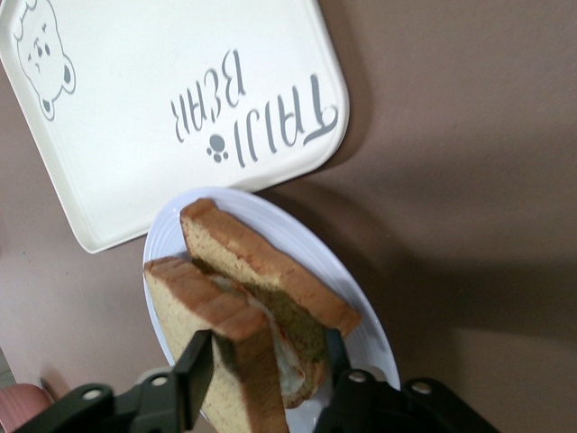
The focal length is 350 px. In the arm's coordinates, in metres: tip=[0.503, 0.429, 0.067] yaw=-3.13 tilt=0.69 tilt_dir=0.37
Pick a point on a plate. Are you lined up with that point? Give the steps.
Plate: at (285, 232)
Where the gripper would land, going straight down: (267, 344)
Offset right in the image ≈ -0.016 m (measured parallel to the ground, though from here the point appears right of the landing spot)
Offset up in the image ≈ 0.043 m
Image right, in the arm's axes = (cos(yaw), sin(yaw)) = (cos(-3.13), sin(-3.13)) = (-1.000, -0.012)
Image up, in the arm's axes = (-sin(yaw), cos(yaw)) = (0.012, -1.000)
Move = offset right × image right + offset up × image up = -0.016 × (-1.000, -0.012) + 0.043 × (0.012, -1.000) = (0.017, -0.043) m
Goal = tip + move = (0.503, 0.429) + (0.017, -0.043) = (0.520, 0.386) m
Length of the move = √(0.017² + (-0.043)²) = 0.046 m
Lined up (within 0.02 m)? 0.046 ≥ 0.02, so no
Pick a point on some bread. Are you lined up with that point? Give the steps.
Bread: at (243, 401)
Where the gripper would land, going straight down: (267, 344)
Offset right in the image ≈ -0.002 m
Offset up in the image ≈ -0.023 m
Image right, in the arm's axes = (cos(yaw), sin(yaw)) = (cos(-3.13), sin(-3.13)) = (-1.000, -0.012)
Image up, in the arm's axes = (-sin(yaw), cos(yaw)) = (0.012, -1.000)
Move = offset right × image right + offset up × image up = -0.002 × (-1.000, -0.012) + (-0.023) × (0.012, -1.000) = (0.002, 0.023) m
Goal = tip + move = (0.503, 0.429) + (0.002, 0.023) = (0.505, 0.452) m
Length of the move = √(0.002² + 0.023²) = 0.023 m
Lined up (within 0.02 m)? 0.023 ≥ 0.02, so no
